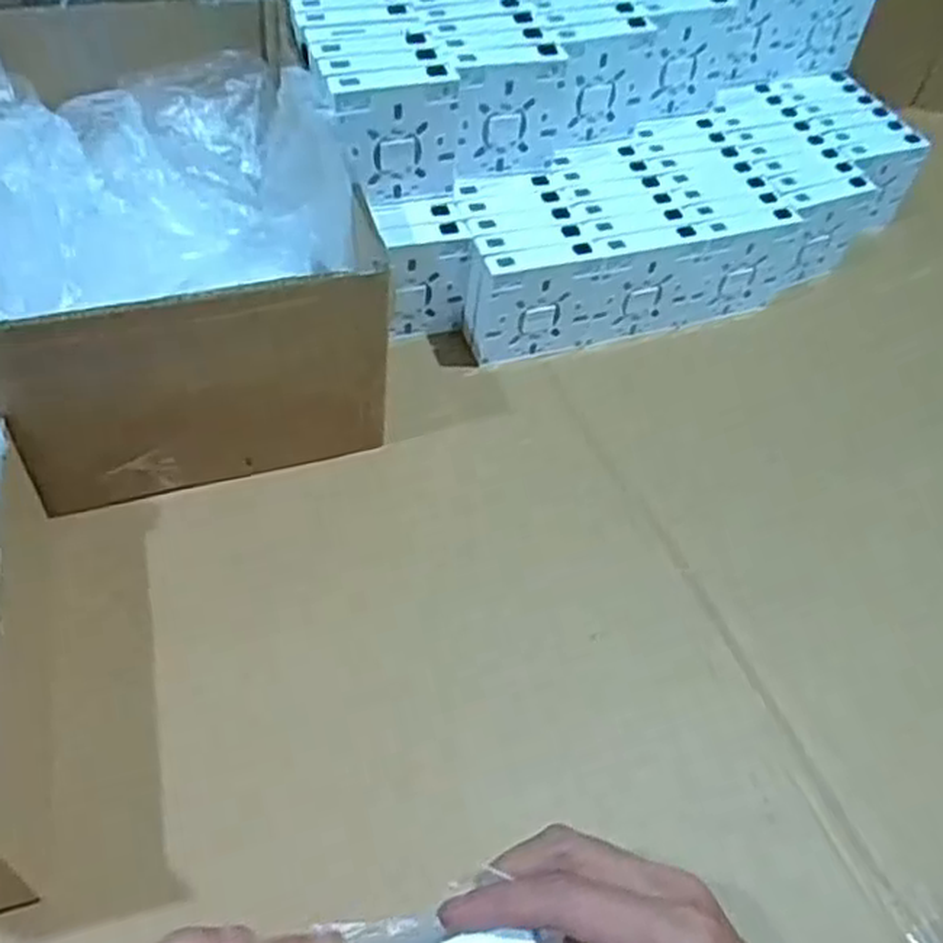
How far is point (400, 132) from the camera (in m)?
0.575
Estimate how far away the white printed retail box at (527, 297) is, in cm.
62.6
